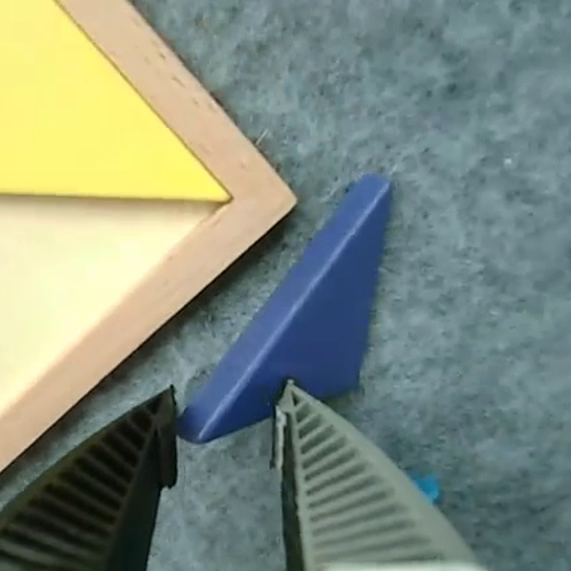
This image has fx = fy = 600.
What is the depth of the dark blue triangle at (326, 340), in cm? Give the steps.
True size ≈ 2.5 cm
Edges: (270, 298), (361, 366)
Size in the image = sqrt((361 - 270)^2 + (366 - 298)^2) = 114 px
Distance = focal length * true size / size in the image = 600 * 2.5 / 114 = 13.2 cm
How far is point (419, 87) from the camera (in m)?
0.114
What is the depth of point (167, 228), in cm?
12.4
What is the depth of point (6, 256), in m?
0.128
